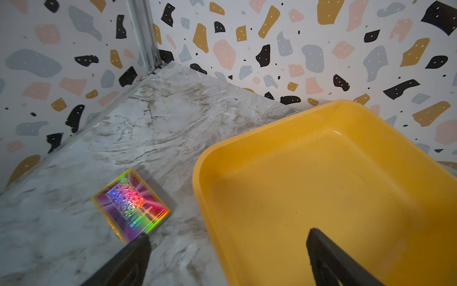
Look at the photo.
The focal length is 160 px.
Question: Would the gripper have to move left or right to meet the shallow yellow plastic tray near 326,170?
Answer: Right.

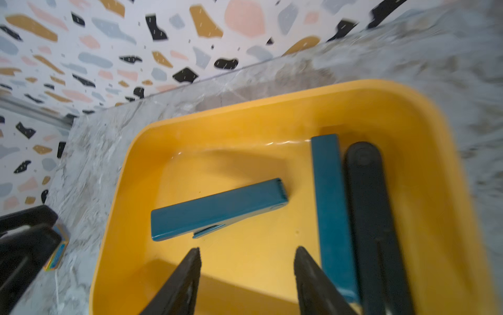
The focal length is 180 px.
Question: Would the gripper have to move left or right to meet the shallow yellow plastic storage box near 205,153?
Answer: Left.

